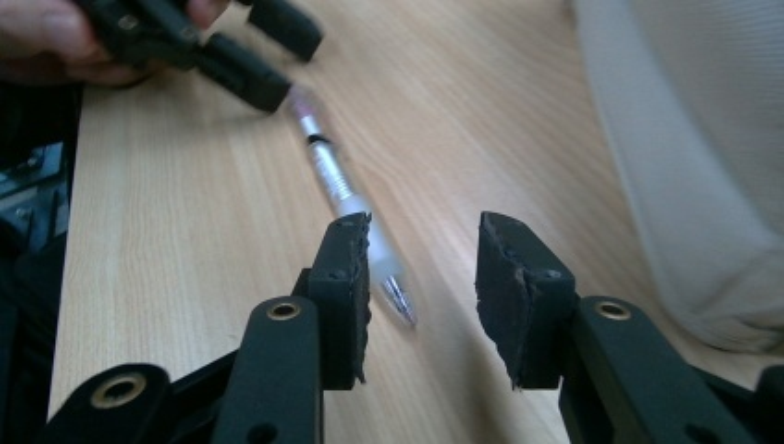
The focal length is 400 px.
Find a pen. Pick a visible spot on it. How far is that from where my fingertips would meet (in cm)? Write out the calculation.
Where the fingertips would meet: at (422, 245), depth ≈ 11.2 cm
Pen: at (346, 200), depth ≈ 16.1 cm
Ahead = object depth − fingertip depth = 16.1 − 11.2 = 4.9 cm
Right of the fingertips ≈ -2.7 cm
Down from the fingertips ≈ -1.5 cm
Distance = √(ahead² + right² + down²) = √(4.9² + (-2.7)² + (-1.5)²) = 5.8 cm
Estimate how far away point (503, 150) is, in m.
0.168
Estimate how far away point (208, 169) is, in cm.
19.0
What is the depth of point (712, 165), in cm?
9.4
